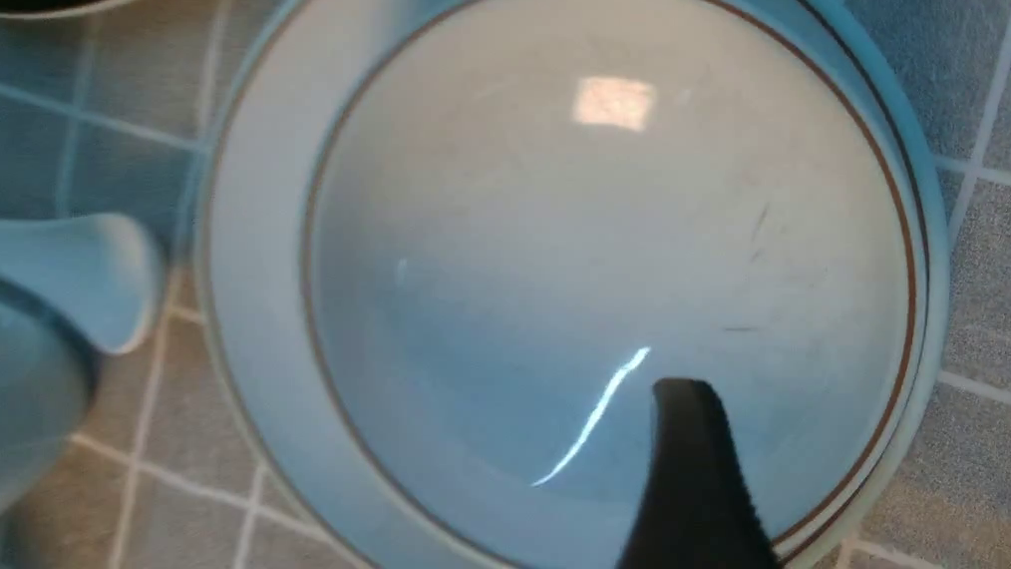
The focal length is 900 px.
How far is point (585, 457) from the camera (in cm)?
22.0
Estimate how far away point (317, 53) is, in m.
0.222
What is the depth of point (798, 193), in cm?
19.7
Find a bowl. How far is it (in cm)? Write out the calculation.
Location: (573, 231)
Endpoints: (203, 224), (944, 224)
Size in the image = 944 - 203 = 741 px
True size ≈ 17.7 cm
Depth = focal length · true size / size in the image = 900 · 17.7 / 741 = 21.5 cm
